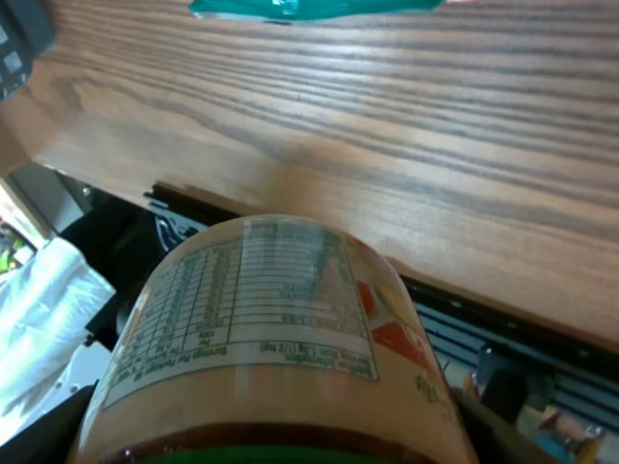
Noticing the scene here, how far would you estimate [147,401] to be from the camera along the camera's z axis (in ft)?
0.219

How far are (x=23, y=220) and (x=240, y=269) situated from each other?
210.7 centimetres

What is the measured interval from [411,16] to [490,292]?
0.182 metres

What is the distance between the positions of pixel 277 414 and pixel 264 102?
27.5cm

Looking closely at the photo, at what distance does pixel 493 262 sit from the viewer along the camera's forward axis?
0.951ft

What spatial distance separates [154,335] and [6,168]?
32.45 inches

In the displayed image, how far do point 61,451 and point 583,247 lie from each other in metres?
0.252

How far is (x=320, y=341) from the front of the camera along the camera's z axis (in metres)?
0.074

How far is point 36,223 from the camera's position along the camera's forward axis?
1828mm

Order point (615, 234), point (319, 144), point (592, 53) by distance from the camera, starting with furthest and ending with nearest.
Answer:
point (319, 144) > point (615, 234) > point (592, 53)

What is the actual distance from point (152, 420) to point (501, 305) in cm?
29.1

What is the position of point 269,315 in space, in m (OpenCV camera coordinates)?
(-0.007, 0.014, 0.078)

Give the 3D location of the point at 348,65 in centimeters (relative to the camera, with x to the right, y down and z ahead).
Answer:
(2.0, -8.9, 25.1)

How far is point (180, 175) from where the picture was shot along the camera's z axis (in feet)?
1.536

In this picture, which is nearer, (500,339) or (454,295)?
(500,339)

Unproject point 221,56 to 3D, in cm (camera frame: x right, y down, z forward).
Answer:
(-5.8, -11.6, 30.5)

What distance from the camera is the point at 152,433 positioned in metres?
0.062

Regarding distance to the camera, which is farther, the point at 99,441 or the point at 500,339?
the point at 500,339

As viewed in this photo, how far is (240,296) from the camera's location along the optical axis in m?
0.082

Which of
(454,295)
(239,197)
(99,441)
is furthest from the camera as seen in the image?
(239,197)

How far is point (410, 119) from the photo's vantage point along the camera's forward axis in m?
0.253

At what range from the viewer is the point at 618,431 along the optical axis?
30.1 cm

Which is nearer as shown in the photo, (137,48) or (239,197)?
(137,48)
